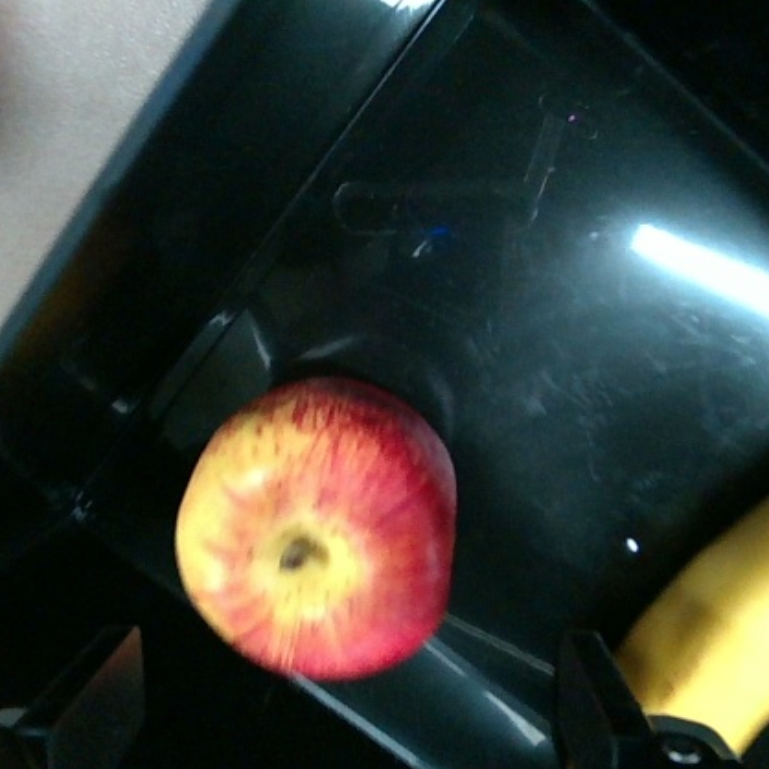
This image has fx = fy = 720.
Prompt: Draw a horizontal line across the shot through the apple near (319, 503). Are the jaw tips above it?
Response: no

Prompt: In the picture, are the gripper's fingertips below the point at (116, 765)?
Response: no

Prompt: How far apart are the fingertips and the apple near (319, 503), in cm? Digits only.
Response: 4.1

